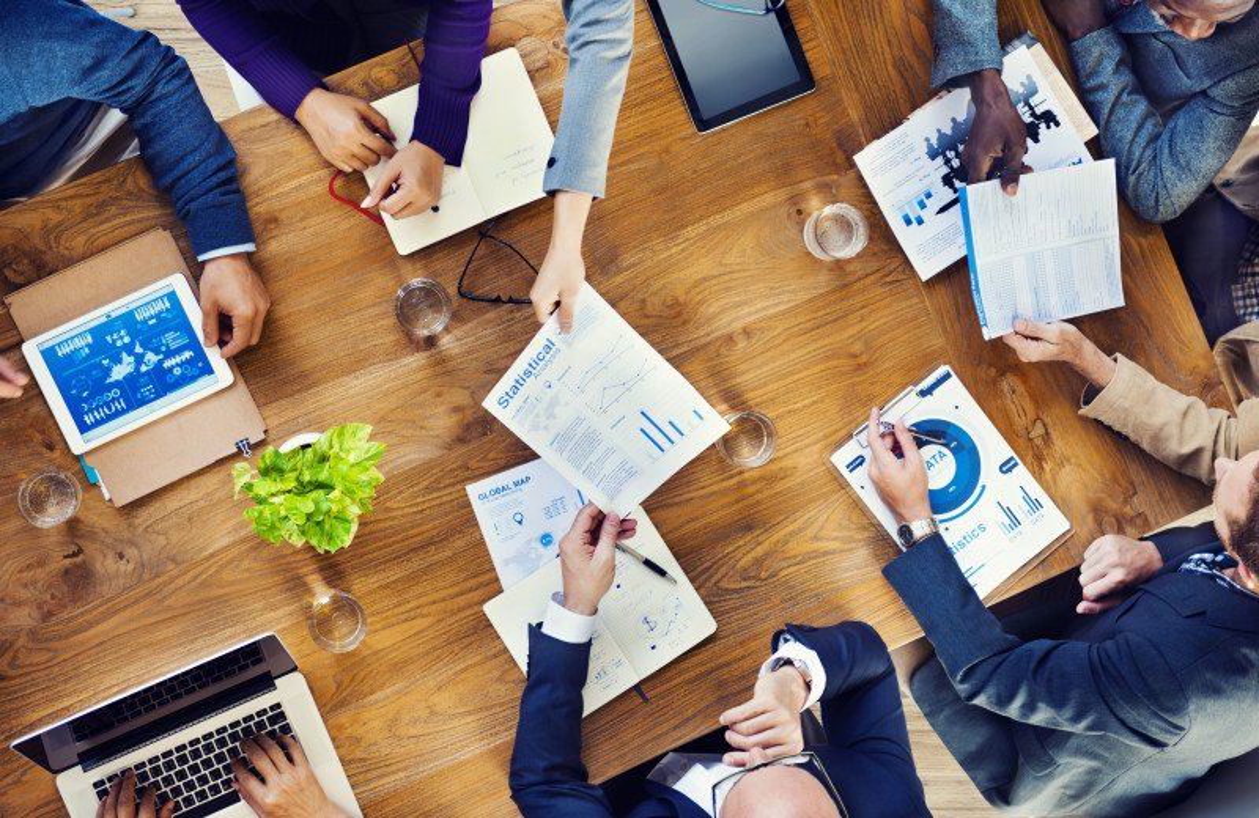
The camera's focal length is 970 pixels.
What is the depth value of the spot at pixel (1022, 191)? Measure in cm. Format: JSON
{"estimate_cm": 146.4}
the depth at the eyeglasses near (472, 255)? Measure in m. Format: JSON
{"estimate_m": 1.443}
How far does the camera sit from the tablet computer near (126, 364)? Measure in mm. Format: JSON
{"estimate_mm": 1381}
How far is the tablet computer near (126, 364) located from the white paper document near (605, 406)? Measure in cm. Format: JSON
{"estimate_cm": 68.5}
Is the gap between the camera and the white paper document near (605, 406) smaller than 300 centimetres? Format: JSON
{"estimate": true}
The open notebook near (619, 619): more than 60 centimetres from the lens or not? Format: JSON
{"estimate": true}
